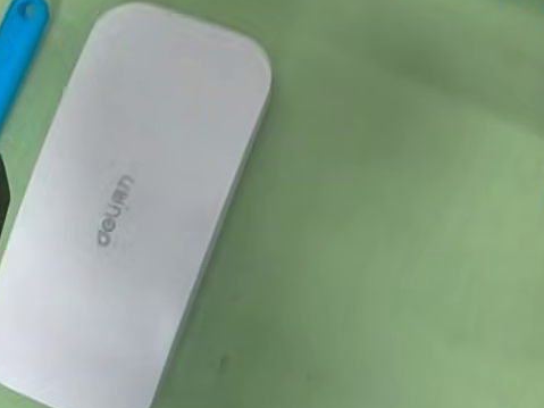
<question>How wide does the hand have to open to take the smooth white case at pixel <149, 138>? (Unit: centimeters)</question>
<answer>6.0 centimeters wide.</answer>
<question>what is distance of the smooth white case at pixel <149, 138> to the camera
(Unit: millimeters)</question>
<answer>Its depth is about 226 millimeters.</answer>
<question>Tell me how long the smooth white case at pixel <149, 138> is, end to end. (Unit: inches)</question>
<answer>Approximately 5.1 inches.</answer>
